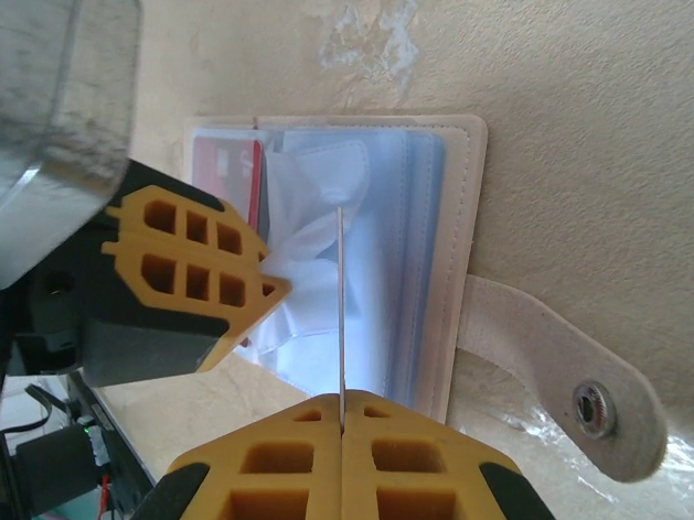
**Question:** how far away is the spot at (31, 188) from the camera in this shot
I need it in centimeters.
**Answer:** about 6.0 centimeters

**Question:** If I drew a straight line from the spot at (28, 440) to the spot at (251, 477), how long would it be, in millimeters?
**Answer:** about 443 millimeters

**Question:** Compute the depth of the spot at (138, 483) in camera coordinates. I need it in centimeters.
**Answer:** about 34.9 centimeters

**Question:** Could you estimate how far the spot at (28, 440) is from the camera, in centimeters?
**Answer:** about 38.5 centimeters

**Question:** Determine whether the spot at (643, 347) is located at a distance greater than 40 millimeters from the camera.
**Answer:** yes

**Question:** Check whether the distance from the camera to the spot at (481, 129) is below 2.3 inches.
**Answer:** no

